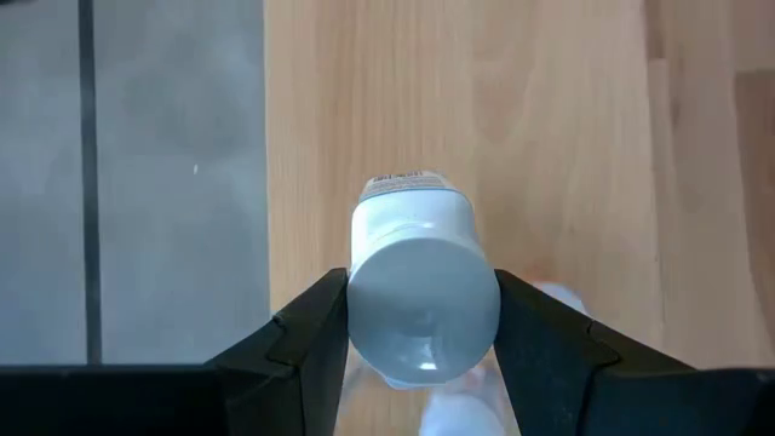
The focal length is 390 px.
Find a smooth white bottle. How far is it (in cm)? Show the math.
Position in the image: (417, 285)
Endpoints: (349, 280), (495, 280)
Span in the image = 495 - 349 = 146 px
Real span ≈ 3.5 cm
Depth = focal length × real span / span in the image = 390 × 3.5 / 146 = 9.3 cm
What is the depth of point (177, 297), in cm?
111.9
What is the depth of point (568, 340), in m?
0.067
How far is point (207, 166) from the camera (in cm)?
110.3
